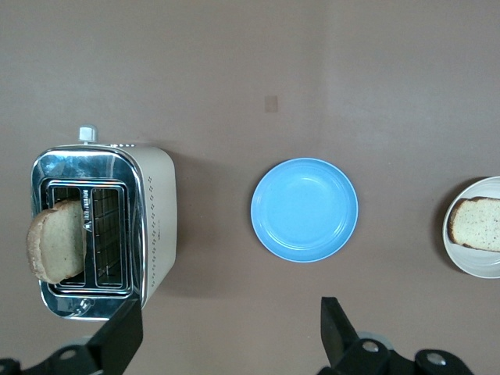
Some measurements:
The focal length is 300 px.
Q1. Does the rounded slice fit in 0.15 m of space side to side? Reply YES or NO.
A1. YES

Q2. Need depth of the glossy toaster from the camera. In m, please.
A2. 0.434 m

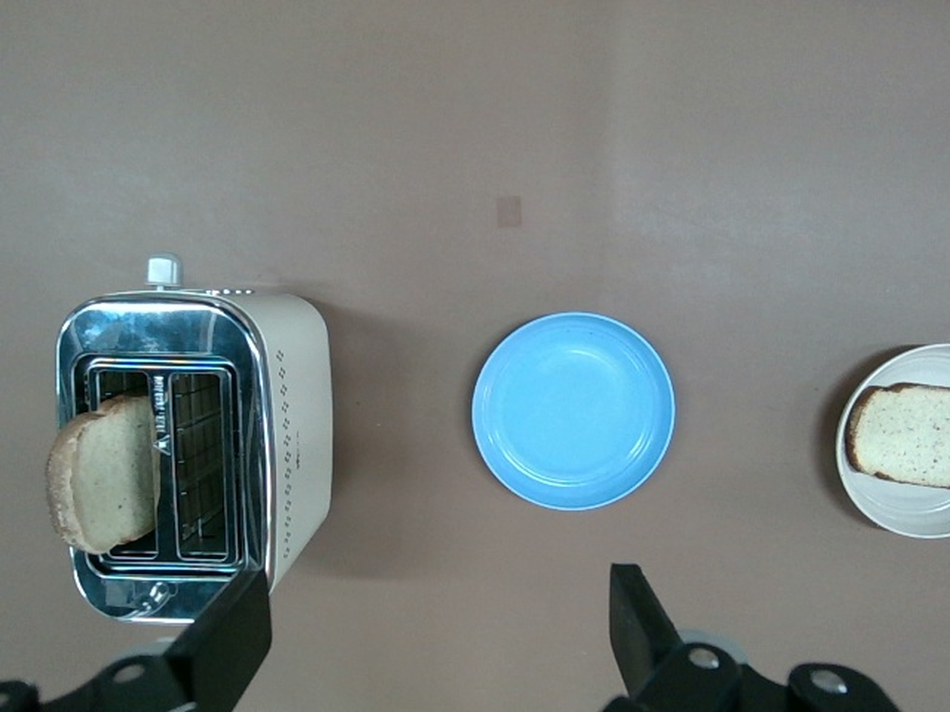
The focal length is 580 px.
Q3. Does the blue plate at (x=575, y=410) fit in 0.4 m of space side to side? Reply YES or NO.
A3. YES

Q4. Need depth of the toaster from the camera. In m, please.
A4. 0.436 m

